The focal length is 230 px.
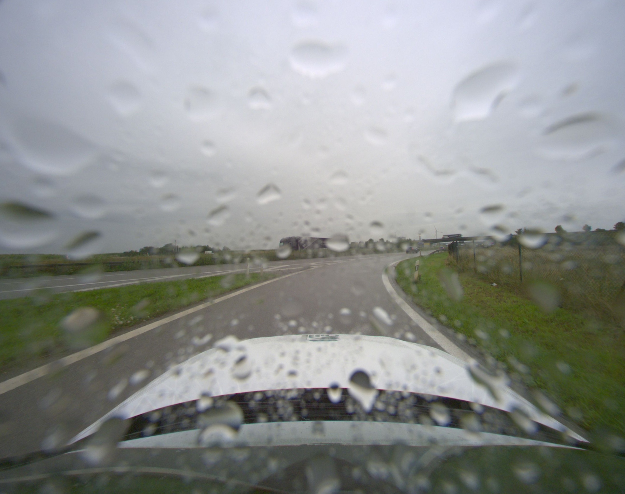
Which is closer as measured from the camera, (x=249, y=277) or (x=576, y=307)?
(x=576, y=307)

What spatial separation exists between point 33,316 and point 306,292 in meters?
7.12

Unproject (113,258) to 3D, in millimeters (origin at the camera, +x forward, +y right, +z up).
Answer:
(19130, -16656, -1023)

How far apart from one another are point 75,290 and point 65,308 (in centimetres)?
307

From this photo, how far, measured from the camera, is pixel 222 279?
1069cm

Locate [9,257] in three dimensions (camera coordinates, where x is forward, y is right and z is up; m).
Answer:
(14.64, -19.23, -0.77)

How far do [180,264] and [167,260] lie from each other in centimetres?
107

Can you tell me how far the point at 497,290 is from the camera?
765 cm

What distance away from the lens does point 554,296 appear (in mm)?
5799

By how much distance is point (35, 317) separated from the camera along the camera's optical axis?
5866mm

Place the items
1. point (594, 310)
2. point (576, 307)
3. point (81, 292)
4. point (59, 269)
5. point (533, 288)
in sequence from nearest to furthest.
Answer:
point (594, 310), point (576, 307), point (533, 288), point (81, 292), point (59, 269)

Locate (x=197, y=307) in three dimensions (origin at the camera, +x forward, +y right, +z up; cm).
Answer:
(599, -307, -155)

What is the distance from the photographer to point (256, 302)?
255 inches

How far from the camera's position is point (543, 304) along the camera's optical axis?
5.51 meters

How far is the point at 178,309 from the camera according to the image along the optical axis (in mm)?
5807

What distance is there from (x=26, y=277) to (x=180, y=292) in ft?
45.0

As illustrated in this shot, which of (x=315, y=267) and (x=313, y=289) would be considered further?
(x=315, y=267)

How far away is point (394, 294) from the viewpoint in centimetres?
759

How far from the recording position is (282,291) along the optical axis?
8.19m

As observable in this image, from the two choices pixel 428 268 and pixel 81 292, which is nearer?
pixel 81 292

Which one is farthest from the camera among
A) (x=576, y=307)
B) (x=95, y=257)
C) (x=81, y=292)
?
(x=95, y=257)

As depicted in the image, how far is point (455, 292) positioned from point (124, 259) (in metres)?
22.5

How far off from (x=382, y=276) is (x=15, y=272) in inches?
841
